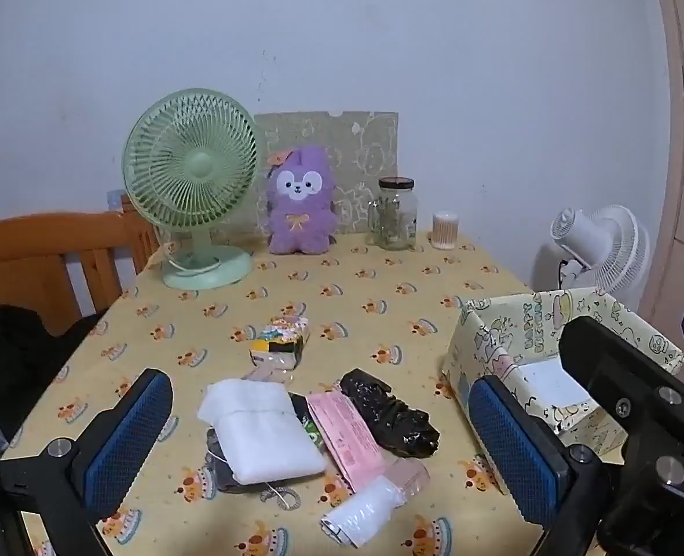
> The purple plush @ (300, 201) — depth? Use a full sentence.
In this image, the depth of the purple plush @ (300, 201) is roughly 66.9 cm.
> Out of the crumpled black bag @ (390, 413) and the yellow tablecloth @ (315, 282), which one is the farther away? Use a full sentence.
Comparing the crumpled black bag @ (390, 413) with the yellow tablecloth @ (315, 282), the object at greater depth is the yellow tablecloth.
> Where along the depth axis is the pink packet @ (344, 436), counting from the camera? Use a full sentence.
The pink packet @ (344, 436) lies at roughly 26.7 cm from the camera.
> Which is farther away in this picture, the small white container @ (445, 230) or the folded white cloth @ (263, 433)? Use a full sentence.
Seen from the camera, of the small white container @ (445, 230) and the folded white cloth @ (263, 433) the further one is the small white container.
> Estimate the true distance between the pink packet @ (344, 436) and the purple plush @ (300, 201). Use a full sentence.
As the crow flies, the pink packet @ (344, 436) to the purple plush @ (300, 201) is 49.3 cm.
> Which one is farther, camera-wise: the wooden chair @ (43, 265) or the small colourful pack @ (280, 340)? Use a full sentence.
In terms of distance to the camera, between the wooden chair @ (43, 265) and the small colourful pack @ (280, 340) the larger belongs to the wooden chair.
